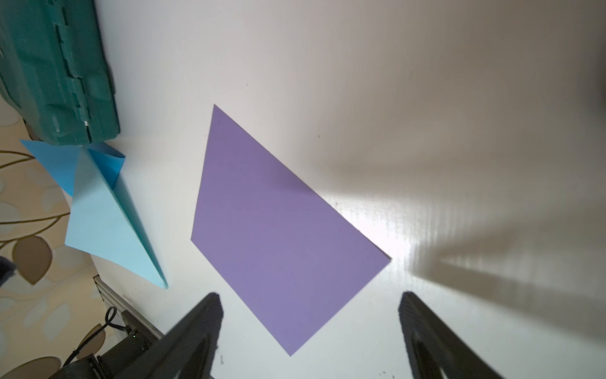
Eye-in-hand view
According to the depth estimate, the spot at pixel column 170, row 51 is 13.9 cm from the camera.
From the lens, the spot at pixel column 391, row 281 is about 11.1 cm away.
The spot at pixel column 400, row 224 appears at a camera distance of 10.0 cm.
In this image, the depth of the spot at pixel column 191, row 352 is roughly 7.6 cm.
